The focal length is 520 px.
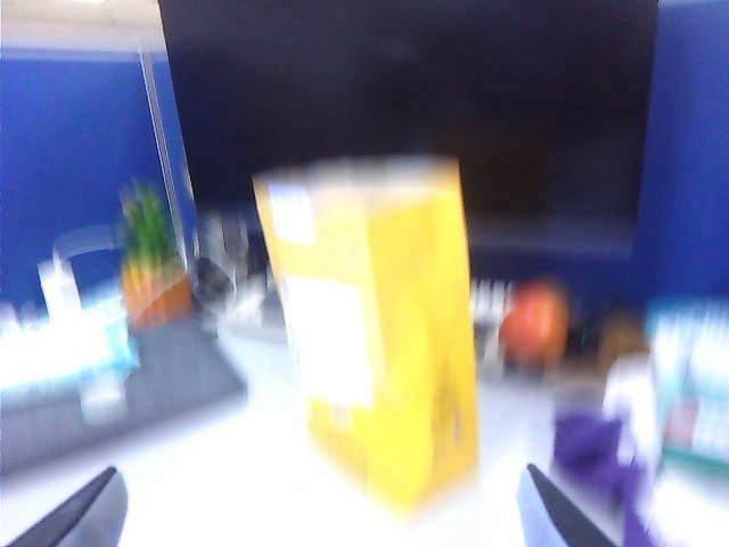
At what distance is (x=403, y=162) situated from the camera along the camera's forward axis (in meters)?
0.638

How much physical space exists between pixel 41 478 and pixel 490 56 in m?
0.624

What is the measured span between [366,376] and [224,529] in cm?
18.1

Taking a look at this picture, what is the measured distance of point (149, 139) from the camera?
0.957m

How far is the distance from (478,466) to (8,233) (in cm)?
76.9

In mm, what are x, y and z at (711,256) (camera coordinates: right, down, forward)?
(422, -18, 646)

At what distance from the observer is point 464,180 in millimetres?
613

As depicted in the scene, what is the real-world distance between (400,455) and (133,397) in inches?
13.81

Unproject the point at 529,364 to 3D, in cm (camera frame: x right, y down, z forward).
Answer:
(18.9, 11.0, 62.2)

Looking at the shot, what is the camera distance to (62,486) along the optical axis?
49.7 cm

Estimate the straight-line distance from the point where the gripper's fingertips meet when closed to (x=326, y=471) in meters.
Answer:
0.429

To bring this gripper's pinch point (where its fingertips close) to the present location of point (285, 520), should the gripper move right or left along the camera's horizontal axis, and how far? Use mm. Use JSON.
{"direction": "left", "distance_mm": 64}

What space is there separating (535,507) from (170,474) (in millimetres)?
498

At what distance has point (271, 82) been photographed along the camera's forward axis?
2.233 feet

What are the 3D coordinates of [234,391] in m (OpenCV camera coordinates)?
(-0.160, 0.140, 0.607)

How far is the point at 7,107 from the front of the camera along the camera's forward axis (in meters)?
0.779

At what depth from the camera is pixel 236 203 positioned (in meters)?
0.779

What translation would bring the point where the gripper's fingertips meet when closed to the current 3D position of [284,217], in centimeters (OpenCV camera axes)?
(-6.1, -8.1, 31.8)

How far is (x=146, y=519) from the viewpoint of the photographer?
45.1 cm

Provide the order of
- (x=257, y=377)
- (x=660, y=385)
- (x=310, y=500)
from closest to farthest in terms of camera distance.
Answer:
(x=660, y=385) → (x=310, y=500) → (x=257, y=377)

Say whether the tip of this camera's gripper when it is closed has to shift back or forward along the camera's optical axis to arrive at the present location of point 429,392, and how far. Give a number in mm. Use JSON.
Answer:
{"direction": "forward", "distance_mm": 309}

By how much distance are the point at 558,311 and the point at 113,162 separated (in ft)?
2.536

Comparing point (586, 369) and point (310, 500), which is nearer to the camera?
point (310, 500)

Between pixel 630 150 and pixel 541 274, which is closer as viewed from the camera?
pixel 630 150

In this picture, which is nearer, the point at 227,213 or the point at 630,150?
the point at 630,150

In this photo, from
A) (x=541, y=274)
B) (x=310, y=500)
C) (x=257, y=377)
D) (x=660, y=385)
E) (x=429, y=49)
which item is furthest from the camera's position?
(x=541, y=274)

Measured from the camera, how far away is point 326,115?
2.172 feet
